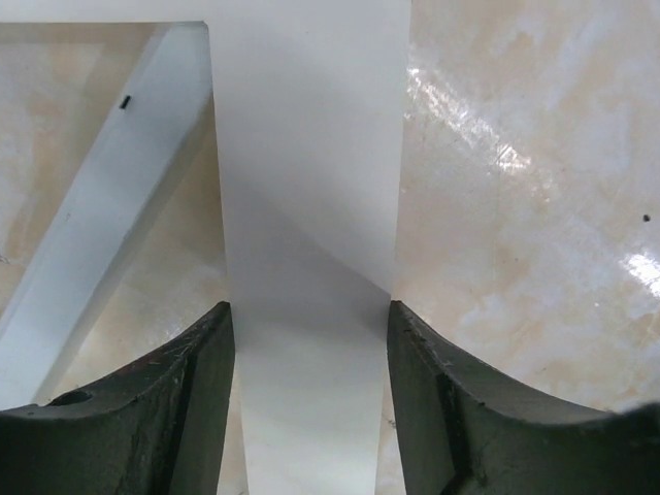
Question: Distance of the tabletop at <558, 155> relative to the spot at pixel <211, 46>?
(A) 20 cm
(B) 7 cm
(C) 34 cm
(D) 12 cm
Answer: (D) 12 cm

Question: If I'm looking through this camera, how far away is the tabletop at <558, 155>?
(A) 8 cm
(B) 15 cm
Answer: (B) 15 cm

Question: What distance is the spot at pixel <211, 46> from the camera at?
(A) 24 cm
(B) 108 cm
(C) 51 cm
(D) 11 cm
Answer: (D) 11 cm

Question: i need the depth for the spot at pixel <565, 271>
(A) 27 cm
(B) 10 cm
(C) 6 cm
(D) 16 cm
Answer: (D) 16 cm

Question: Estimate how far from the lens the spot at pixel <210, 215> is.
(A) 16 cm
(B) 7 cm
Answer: (A) 16 cm

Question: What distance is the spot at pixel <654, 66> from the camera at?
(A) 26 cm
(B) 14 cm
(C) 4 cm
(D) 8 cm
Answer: (B) 14 cm

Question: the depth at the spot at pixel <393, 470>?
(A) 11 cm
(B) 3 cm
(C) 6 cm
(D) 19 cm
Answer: (D) 19 cm

